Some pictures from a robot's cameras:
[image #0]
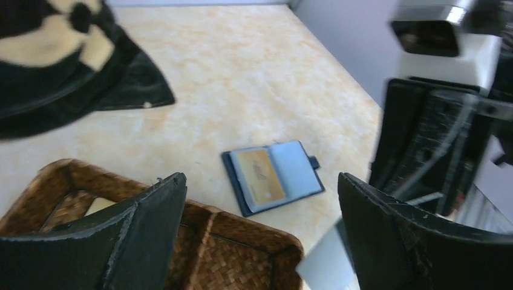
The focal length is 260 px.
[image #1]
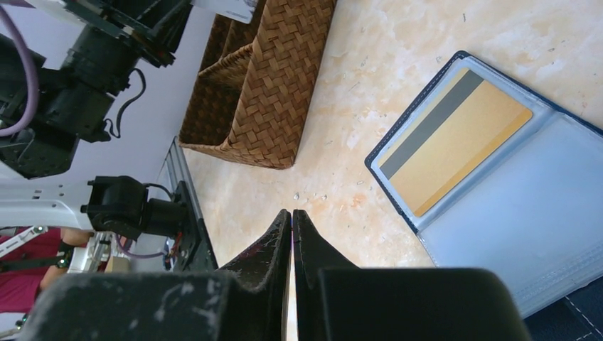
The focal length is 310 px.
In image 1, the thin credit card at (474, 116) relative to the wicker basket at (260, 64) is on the right.
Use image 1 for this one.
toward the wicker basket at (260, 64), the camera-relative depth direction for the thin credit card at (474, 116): farther
